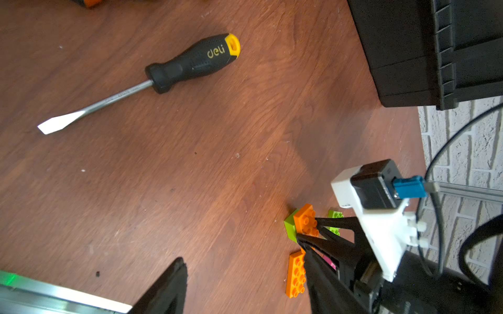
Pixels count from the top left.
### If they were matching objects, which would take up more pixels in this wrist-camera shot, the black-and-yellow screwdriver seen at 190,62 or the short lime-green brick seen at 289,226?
the black-and-yellow screwdriver

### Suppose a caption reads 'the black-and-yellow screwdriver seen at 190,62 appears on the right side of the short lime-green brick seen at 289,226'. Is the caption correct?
no

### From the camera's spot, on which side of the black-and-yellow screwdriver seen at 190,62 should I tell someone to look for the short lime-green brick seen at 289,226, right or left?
right

